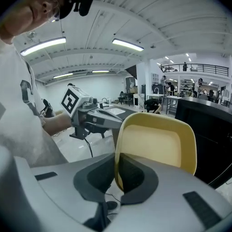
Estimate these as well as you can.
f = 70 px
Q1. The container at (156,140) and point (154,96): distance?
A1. Just about 3.44 m.

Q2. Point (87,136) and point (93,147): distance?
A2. Just about 0.51 m.

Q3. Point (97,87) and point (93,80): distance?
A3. Just about 0.51 m.

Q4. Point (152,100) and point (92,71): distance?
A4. Just about 3.93 m.

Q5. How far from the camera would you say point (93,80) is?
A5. I'd say 4.12 m.

